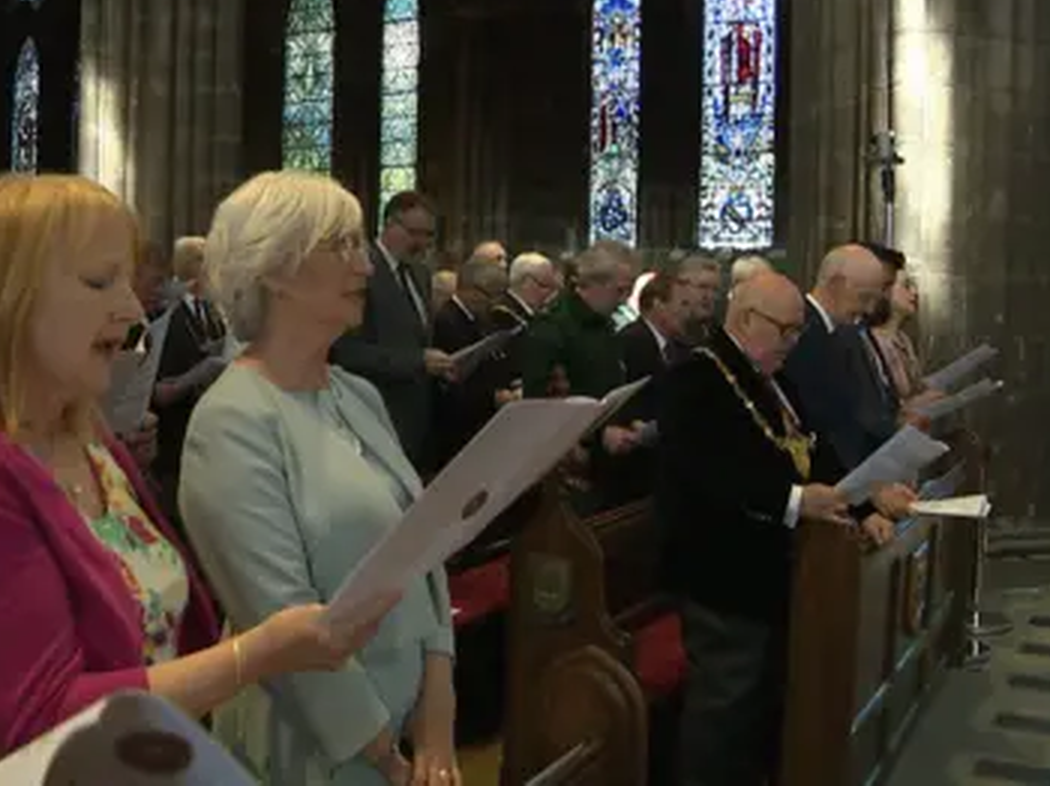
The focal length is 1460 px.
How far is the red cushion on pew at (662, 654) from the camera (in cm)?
449.6
